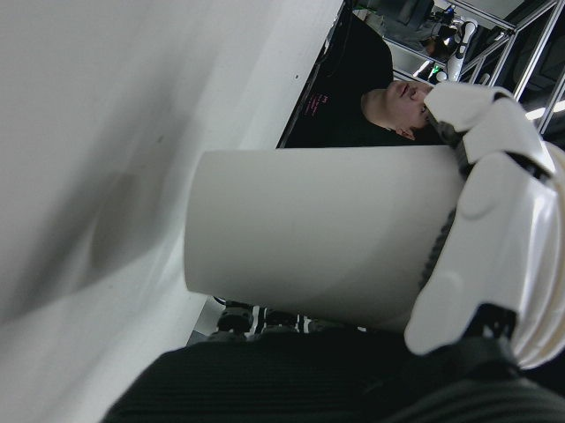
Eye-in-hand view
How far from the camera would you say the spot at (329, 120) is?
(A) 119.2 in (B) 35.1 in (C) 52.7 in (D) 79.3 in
C
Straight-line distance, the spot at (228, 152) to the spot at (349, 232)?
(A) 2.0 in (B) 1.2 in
A
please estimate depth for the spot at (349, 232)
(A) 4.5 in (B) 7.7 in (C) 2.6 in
A
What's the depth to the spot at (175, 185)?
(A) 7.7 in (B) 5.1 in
A
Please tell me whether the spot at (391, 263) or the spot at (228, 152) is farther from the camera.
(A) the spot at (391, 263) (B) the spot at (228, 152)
B
